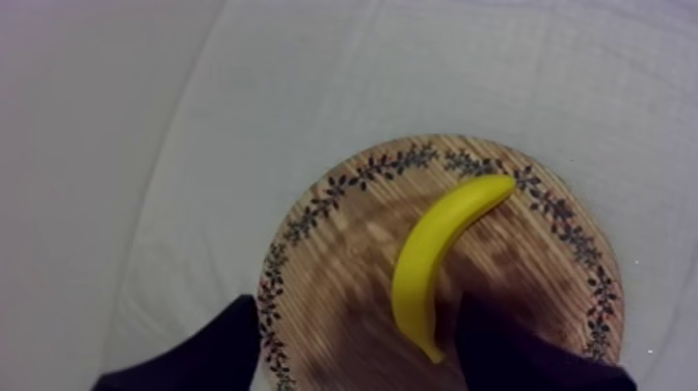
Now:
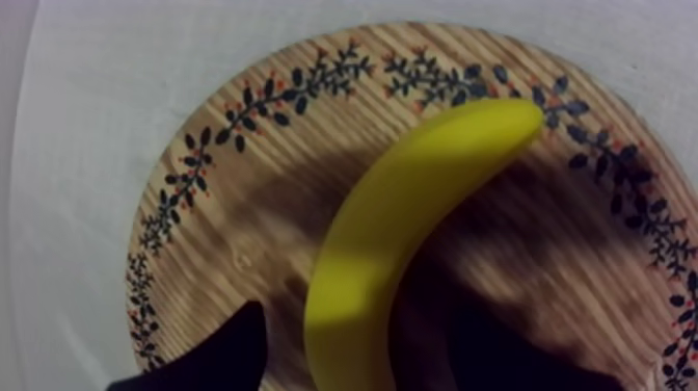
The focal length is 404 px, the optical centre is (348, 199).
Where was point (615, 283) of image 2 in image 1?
[554, 270]
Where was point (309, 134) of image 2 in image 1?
[402, 185]
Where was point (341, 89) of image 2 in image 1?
[422, 165]
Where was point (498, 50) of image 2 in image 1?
[499, 152]
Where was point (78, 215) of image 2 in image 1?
[222, 220]
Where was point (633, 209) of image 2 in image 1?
[563, 231]
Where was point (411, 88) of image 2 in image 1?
[456, 167]
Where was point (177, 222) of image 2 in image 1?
[314, 225]
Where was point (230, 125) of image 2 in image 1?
[358, 175]
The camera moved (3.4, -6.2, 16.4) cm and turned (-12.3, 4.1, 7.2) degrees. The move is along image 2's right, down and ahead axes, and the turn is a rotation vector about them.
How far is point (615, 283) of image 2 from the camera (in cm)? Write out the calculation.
In image 1: (554, 270)
Lens distortion: too large to triangulate
Depth by eye ≈ 13.9 cm
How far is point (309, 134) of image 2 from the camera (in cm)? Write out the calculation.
In image 1: (402, 185)
Lens distortion: small
Corrected for the turn = (402, 185) rotated by (12.3, -4.1, -7.2) degrees = (366, 92)
Parallax in x = 366 − 309 = 57 px
Pixels from centre = 366 − 348 = 18 px
Depth = (focal length × move right − pixels from centre × move ahead) ÷ parallax = (404 × 3.4 − 18 × 16.4) ÷ 57 = (1373.6 − 295.2) ÷ 57 = 1078.4 ÷ 57 = 18.9 cm
